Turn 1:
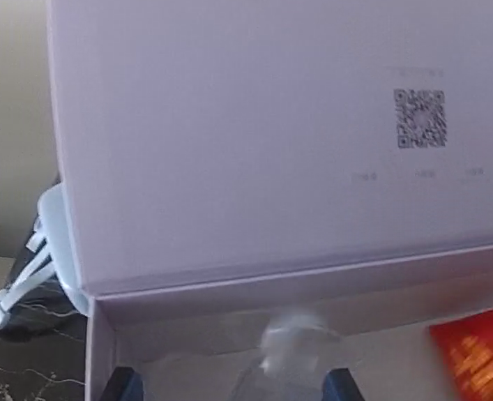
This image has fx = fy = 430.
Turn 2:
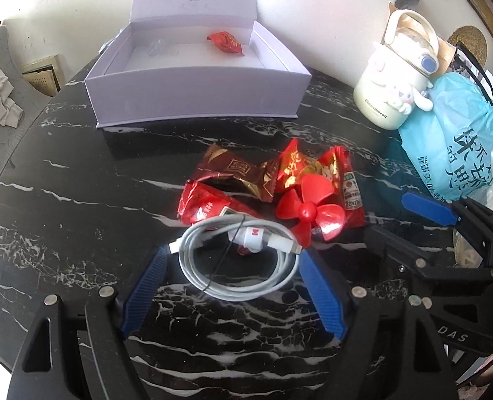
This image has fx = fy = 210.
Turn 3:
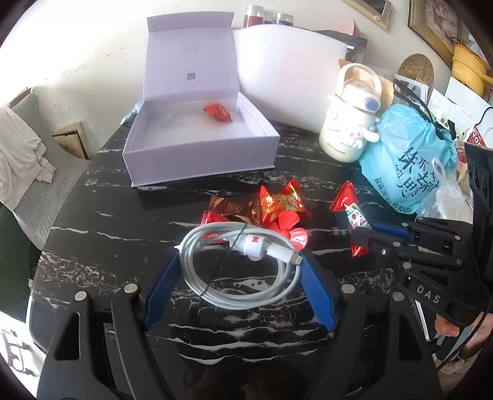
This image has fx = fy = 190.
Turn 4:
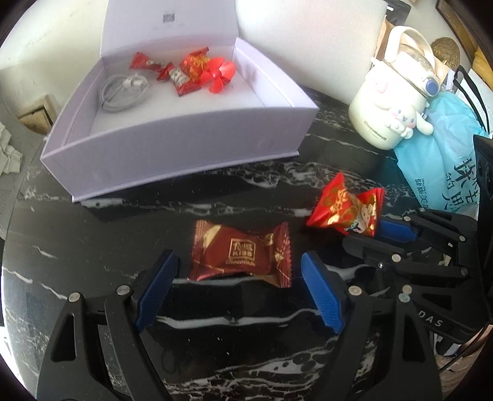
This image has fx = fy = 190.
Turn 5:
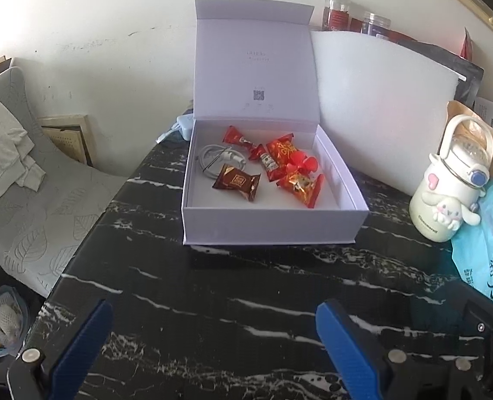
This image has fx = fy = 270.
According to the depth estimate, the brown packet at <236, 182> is 38 cm from the camera.
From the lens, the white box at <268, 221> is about 29 cm away.
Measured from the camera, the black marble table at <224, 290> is 27 cm away.
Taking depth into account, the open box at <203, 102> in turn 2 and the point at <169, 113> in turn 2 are 3 cm apart.
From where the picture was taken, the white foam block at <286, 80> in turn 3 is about 35 cm away.
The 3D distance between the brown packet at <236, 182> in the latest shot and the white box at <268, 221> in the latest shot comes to 10 cm.
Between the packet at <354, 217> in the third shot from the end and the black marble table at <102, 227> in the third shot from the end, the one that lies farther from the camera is the black marble table.
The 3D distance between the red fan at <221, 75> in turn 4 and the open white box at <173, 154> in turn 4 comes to 14 cm.
